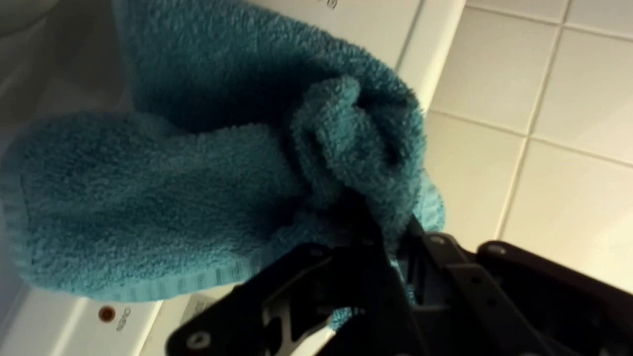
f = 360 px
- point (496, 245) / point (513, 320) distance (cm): 4.4
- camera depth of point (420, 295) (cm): 12.9
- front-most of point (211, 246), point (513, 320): point (513, 320)
